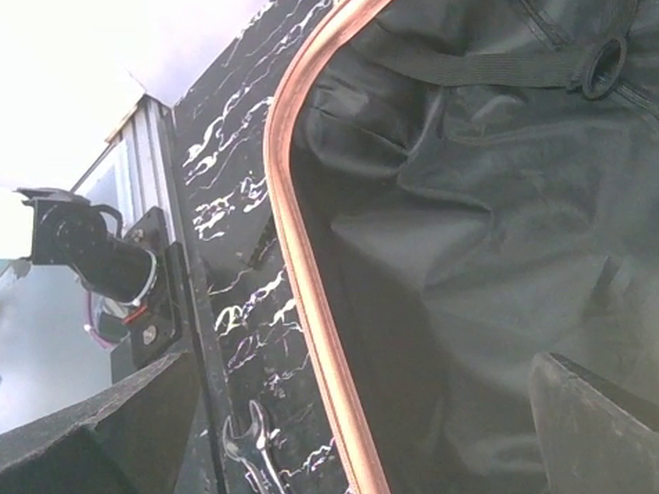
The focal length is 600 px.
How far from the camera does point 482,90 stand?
0.424 metres

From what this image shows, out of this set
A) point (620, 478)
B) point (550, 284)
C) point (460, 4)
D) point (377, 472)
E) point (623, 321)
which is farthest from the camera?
point (460, 4)

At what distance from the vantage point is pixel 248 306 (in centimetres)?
54.8

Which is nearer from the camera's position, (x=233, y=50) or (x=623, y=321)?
(x=623, y=321)

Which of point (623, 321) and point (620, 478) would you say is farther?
point (623, 321)

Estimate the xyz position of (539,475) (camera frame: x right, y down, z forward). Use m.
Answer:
(0.107, 0.116, 0.291)

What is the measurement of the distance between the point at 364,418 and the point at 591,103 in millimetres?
235

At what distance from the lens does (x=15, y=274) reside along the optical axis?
3.166ft

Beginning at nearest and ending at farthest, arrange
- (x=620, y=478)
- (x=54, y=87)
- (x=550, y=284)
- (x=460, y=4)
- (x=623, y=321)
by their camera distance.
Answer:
1. (x=620, y=478)
2. (x=623, y=321)
3. (x=550, y=284)
4. (x=460, y=4)
5. (x=54, y=87)

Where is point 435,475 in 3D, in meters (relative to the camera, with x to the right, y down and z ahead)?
(0.054, 0.115, 0.292)

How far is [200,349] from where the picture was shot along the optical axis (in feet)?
1.882

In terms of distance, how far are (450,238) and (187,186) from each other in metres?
0.406

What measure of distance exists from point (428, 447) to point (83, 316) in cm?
57.7

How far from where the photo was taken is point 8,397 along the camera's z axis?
81.7cm

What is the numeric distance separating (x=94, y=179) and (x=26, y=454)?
0.878 metres

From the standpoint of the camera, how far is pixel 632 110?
336 mm

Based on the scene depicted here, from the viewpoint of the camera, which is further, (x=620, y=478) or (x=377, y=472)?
(x=377, y=472)

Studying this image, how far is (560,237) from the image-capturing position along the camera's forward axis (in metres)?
0.336

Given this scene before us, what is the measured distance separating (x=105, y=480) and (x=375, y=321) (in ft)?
0.887

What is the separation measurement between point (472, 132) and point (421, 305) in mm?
129

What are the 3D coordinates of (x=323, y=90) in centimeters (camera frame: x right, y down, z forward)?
(-0.3, -11.1, 43.8)

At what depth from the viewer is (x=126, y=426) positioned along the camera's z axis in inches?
4.19

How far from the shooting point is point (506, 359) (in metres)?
0.331
